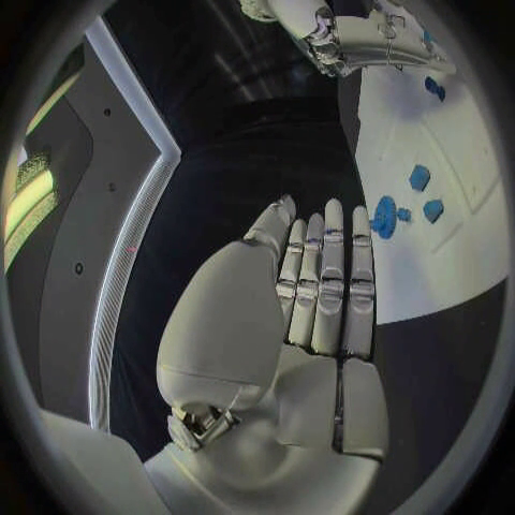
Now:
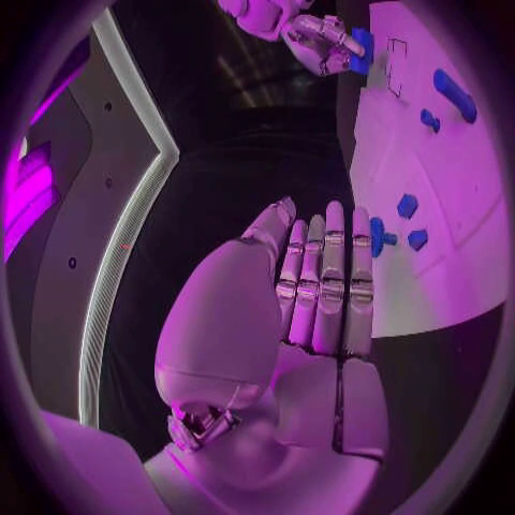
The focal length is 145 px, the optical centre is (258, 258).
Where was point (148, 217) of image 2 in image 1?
[152, 218]
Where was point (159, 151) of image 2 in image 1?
[160, 152]
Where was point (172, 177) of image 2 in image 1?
[174, 177]
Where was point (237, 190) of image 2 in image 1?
[241, 184]
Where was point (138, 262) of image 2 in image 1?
[144, 263]
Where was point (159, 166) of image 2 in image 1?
[161, 167]
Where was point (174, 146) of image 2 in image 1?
[175, 146]
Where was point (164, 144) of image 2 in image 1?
[165, 144]
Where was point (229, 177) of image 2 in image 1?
[231, 172]
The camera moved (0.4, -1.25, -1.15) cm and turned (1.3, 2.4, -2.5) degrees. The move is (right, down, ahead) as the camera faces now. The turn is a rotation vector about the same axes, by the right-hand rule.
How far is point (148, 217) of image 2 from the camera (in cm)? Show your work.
Match in image 1: (152, 218)
Lens distortion: too large to triangulate
Depth ≈ 123.5 cm
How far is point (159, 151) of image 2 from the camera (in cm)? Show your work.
Match in image 1: (160, 152)
Lens distortion: too large to triangulate
Depth ≈ 130.1 cm
